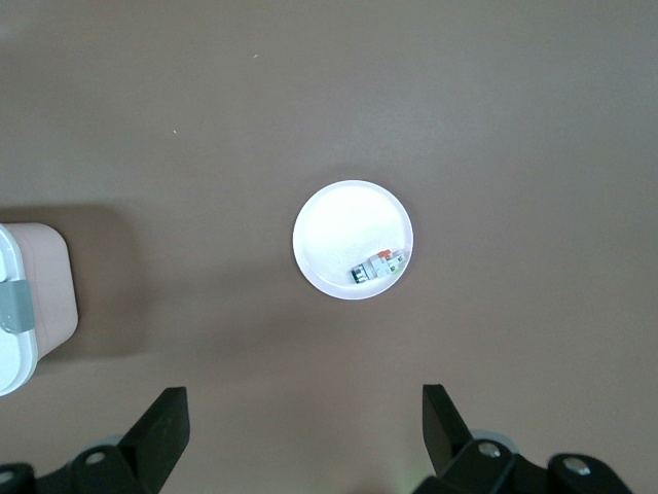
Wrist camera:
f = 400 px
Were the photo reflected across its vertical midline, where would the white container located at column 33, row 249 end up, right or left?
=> right
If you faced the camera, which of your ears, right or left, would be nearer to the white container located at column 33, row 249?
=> right
